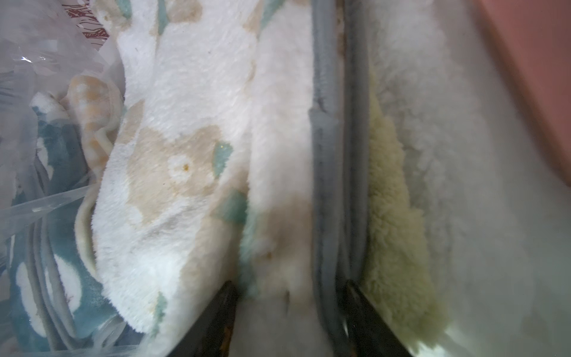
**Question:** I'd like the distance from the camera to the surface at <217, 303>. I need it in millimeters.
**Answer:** Its depth is about 77 millimeters.

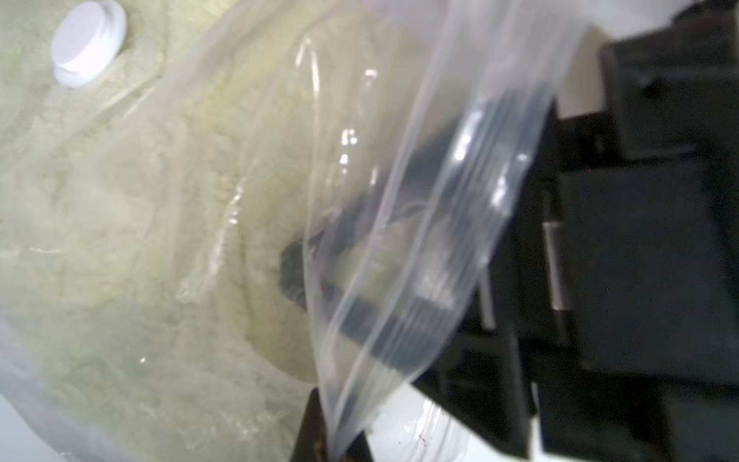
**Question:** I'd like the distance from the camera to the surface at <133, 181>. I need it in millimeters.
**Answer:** Its depth is about 141 millimeters.

